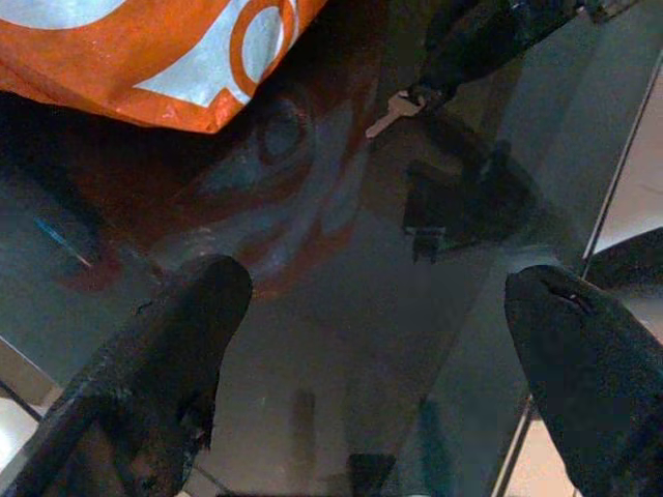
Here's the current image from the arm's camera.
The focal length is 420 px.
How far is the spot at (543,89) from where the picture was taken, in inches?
The depth is 9.6 in.
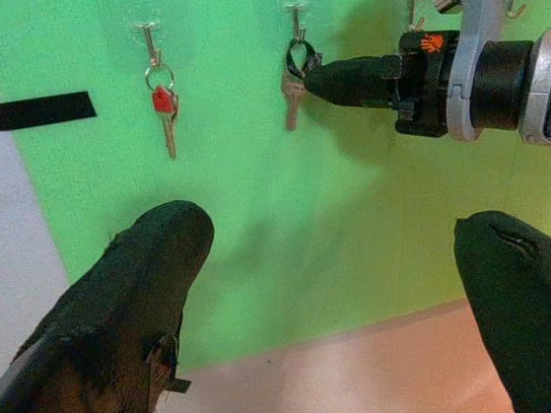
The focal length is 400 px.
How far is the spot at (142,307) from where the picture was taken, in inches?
The depth is 2.7 in.
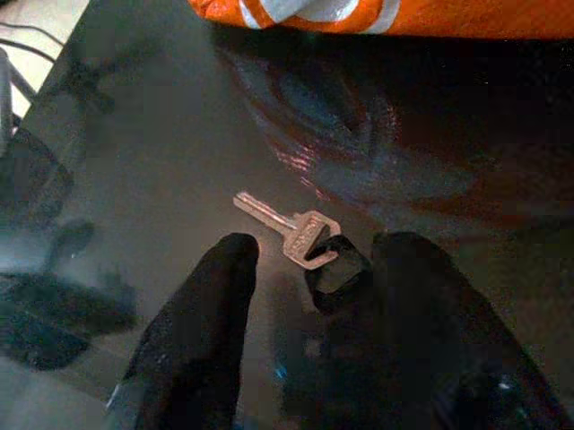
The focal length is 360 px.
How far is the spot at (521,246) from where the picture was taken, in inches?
The depth is 5.0 in.
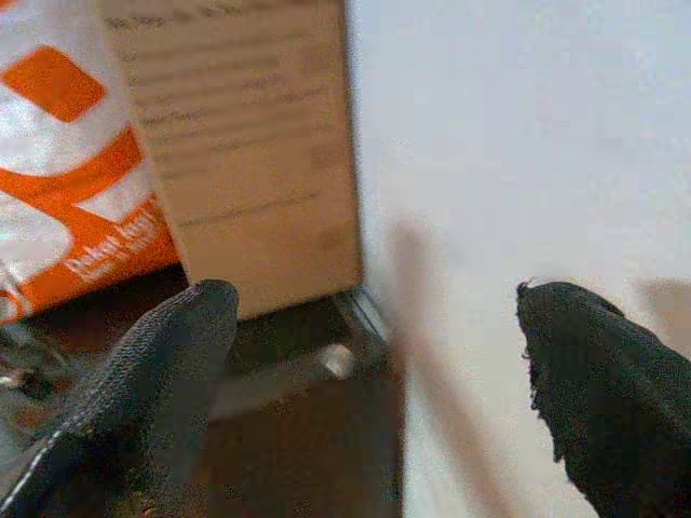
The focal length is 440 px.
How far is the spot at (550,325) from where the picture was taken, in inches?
The depth is 3.6 in.
